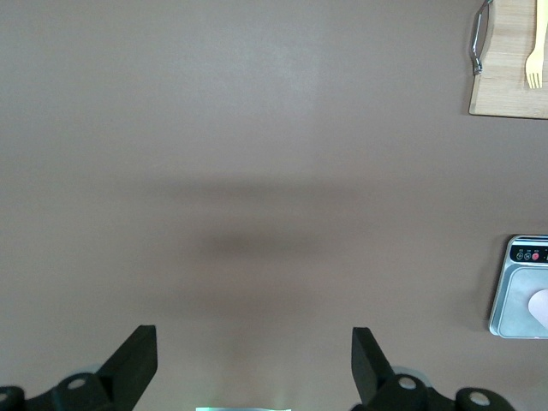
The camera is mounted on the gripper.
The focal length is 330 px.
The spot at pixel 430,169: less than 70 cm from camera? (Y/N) Y
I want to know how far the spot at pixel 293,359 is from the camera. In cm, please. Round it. 64 cm
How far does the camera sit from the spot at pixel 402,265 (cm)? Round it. 60 cm
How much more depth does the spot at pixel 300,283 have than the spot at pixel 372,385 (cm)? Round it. 48 cm
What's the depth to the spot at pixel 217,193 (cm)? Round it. 55 cm
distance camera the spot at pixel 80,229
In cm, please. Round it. 56 cm
